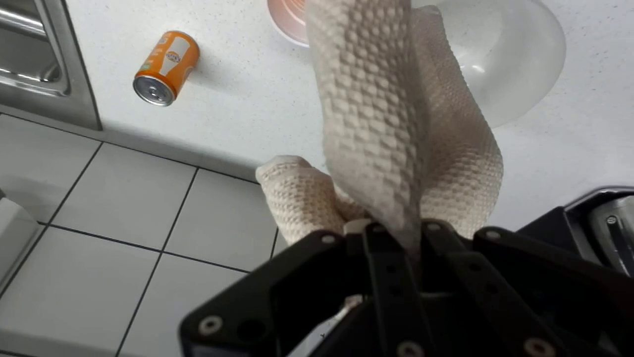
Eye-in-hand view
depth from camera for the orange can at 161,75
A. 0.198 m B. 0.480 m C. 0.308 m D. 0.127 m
B
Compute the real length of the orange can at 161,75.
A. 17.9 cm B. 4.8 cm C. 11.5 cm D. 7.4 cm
C
